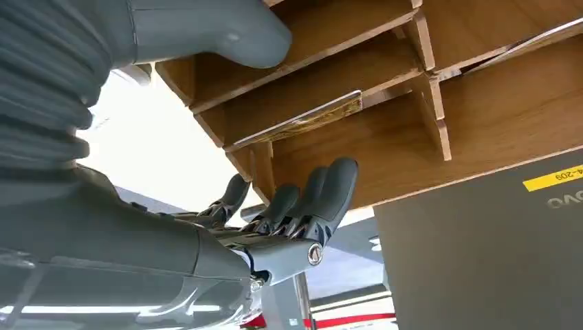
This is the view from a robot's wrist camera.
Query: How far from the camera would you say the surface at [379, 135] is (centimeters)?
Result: Roughly 19 cm.
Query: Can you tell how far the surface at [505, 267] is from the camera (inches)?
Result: Maybe 9 in.
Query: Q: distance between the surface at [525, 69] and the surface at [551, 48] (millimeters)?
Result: Around 18 mm.
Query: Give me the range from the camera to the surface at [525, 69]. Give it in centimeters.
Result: That's 17 cm.
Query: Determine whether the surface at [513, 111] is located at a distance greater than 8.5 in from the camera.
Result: no
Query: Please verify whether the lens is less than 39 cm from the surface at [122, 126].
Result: yes
